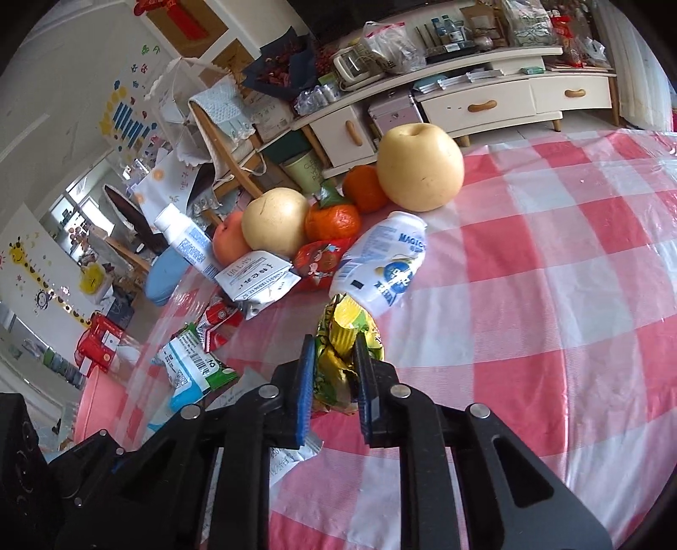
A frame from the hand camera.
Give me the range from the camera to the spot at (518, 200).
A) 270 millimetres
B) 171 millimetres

B

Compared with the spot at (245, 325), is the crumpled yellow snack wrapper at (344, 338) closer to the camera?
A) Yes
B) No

A

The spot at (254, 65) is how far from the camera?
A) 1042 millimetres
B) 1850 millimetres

A

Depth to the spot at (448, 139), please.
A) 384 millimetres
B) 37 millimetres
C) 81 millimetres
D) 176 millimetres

D

